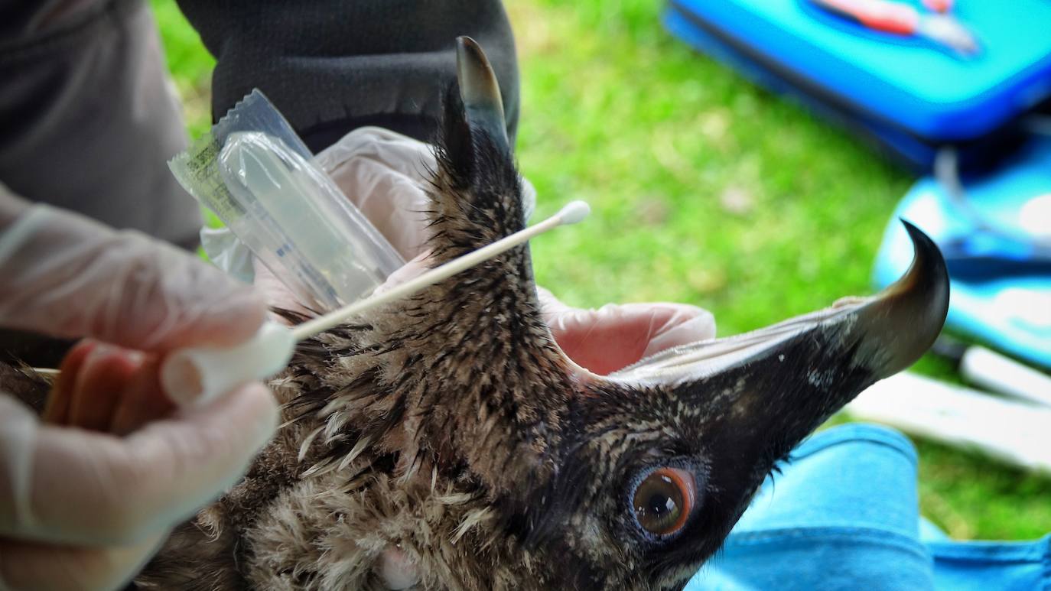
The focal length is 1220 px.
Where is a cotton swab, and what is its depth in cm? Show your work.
Pixel: (281, 339)
Opposite edges: (164, 390), (590, 210)
Size in the image = sqrt((590 - 164)**2 + (390 - 210)**2) = 462 px
Physical size ~ 11.6 cm
Distance from the camera = focal length * physical size / size in the image = 1220 * 11.6 / 462 = 30.6 cm
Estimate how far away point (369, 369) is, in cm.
37.9
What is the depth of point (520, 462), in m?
0.37
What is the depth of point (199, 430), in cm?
29.9
